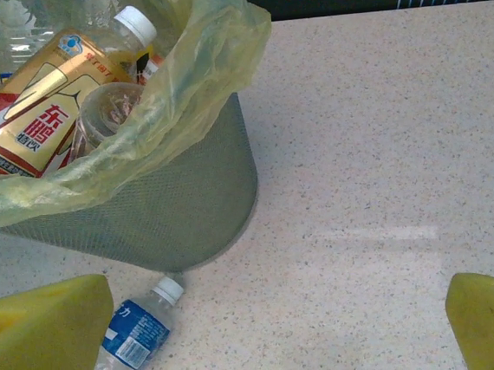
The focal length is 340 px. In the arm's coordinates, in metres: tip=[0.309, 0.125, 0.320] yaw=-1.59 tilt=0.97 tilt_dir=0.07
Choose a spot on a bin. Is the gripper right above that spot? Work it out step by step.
Bin: pixel (150, 213)
Where the gripper would land: (315, 336)
Gap right in the picture ≈ -0.103 m
Gap up in the picture ≈ 0.070 m
Picture right, in the arm's axes = (cos(yaw), sin(yaw)) = (cos(-1.59), sin(-1.59)) = (-0.019, -1.000)
Picture up, in the arm's axes = (-sin(yaw), cos(yaw)) = (1.000, -0.019)
Move = gap right · picture right + gap up · picture up = -0.103 · (-0.019, -1.000) + 0.070 · (1.000, -0.019) = (0.072, 0.102) m
Goal = tip + move = (0.309, 0.125) + (0.072, 0.102) = (0.381, 0.227) m
Length of the move = √(0.072² + 0.102²) = 0.125 m
Lined up (within 0.02 m)? 0.125 ≥ 0.02, so no
